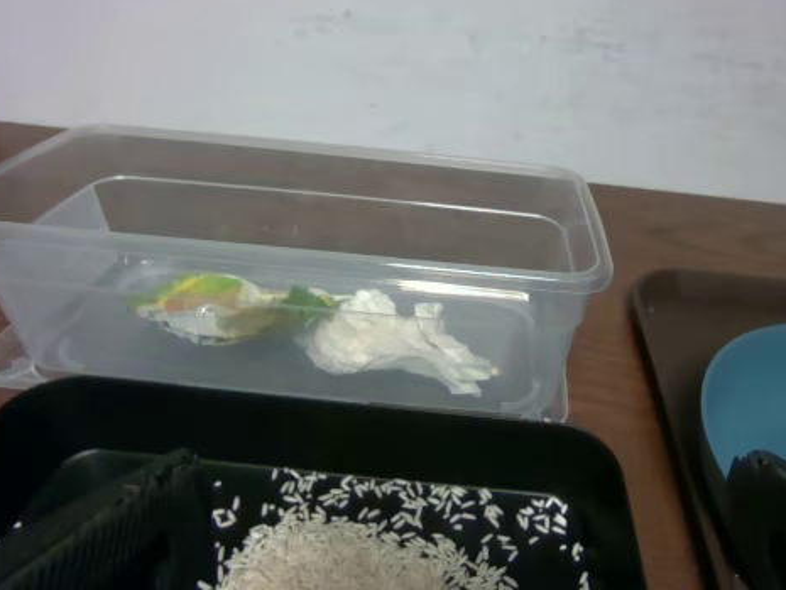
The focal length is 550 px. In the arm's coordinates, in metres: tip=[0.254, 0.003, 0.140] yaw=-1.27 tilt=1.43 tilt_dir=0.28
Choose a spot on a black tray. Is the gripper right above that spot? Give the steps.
Black tray: at (83, 428)
Where the gripper would land: below the image
Offset right in the image ≈ -0.166 m
Offset up in the image ≈ 0.112 m
Image right, in the arm's axes = (cos(yaw), sin(yaw)) = (cos(-1.27), sin(-1.27)) = (0.296, -0.955)
Image up, in the arm's axes = (-sin(yaw), cos(yaw)) = (0.955, 0.296)
Move = offset right · image right + offset up · image up = -0.166 · (0.296, -0.955) + 0.112 · (0.955, 0.296) = (0.058, 0.192) m
Target = tip + move = (0.254, 0.003) + (0.058, 0.192) = (0.312, 0.195) m
Length of the move = √(0.058² + 0.192²) = 0.201 m
Lined up (within 0.02 m)? 0.201 ≥ 0.02, so no
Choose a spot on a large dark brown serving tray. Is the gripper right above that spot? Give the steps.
Large dark brown serving tray: at (695, 308)
Where the gripper would land: below the image
Offset right in the image ≈ 0.183 m
Offset up in the image ≈ 0.265 m
Image right, in the arm's axes = (cos(yaw), sin(yaw)) = (cos(-1.27), sin(-1.27)) = (0.296, -0.955)
Image up, in the arm's axes = (-sin(yaw), cos(yaw)) = (0.955, 0.296)
Move = offset right · image right + offset up · image up = 0.183 · (0.296, -0.955) + 0.265 · (0.955, 0.296) = (0.307, -0.096) m
Target = tip + move = (0.254, 0.003) + (0.307, -0.096) = (0.561, -0.093) m
Length of the move = √(0.307² + (-0.096)²) = 0.322 m
Lined up (within 0.02 m)? 0.322 ≥ 0.02, so no
